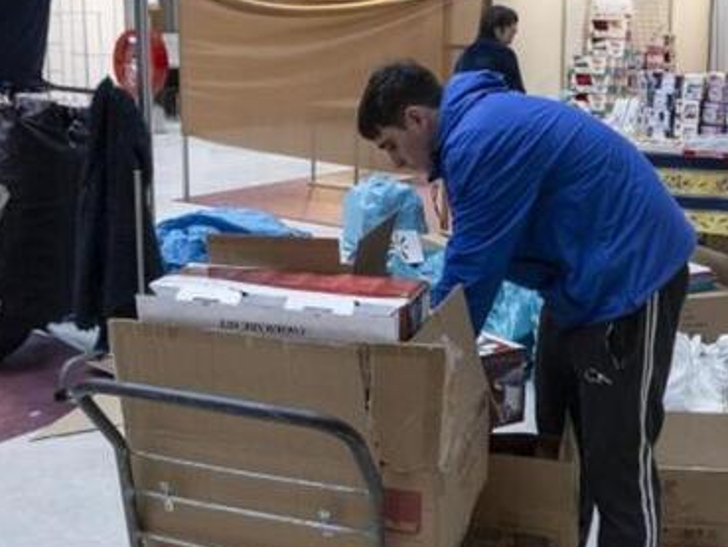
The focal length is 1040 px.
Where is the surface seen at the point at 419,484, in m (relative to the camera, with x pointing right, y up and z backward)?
(0.09, -0.36, -1.83)

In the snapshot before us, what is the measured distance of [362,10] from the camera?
22.3ft

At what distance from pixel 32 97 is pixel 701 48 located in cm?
706

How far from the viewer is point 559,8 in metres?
8.15

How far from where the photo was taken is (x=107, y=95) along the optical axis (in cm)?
394

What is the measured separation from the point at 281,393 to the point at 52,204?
9.46ft

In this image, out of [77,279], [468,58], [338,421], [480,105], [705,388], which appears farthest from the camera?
[468,58]

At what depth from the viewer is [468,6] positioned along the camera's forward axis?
651cm

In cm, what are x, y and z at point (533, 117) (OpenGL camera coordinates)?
(35, 32, -213)

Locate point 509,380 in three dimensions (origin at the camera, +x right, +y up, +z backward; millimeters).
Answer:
(466, -338, -3419)

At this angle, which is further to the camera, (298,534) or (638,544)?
(638,544)

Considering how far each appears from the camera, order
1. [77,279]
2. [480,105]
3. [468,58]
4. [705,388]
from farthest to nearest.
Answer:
[468,58] → [77,279] → [705,388] → [480,105]

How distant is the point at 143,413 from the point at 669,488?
171 centimetres

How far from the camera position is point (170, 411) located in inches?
75.0

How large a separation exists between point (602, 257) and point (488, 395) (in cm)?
37

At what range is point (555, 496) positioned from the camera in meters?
2.39

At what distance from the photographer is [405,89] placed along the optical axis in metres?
2.15

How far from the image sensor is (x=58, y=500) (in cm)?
334

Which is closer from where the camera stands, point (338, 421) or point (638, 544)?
point (338, 421)

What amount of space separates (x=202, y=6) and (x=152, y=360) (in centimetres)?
592

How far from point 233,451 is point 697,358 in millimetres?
2164

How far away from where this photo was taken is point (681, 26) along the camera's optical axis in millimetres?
9351
